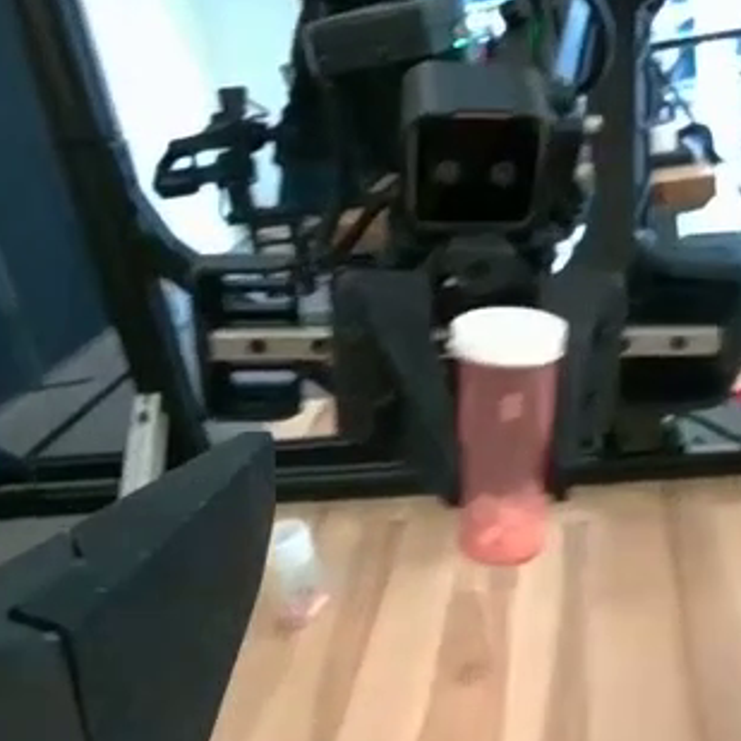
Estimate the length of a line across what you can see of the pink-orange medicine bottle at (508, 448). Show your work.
Real span ≈ 6.4 cm
Endpoints: (508, 308), (508, 564)
Span in pixels = 564 − 308 = 256 px
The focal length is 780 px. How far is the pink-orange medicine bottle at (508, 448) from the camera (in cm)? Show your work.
Depth = focal length × real span ÷ span in pixels = 780 × 6.4 ÷ 256 = 19.5 cm
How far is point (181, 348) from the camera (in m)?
0.60
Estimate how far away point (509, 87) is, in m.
0.25
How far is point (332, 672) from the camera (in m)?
0.45
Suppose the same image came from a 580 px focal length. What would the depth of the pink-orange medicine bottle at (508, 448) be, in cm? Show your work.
Depth = focal length × real span ÷ span in pixels = 580 × 6.4 ÷ 256 = 14.5 cm
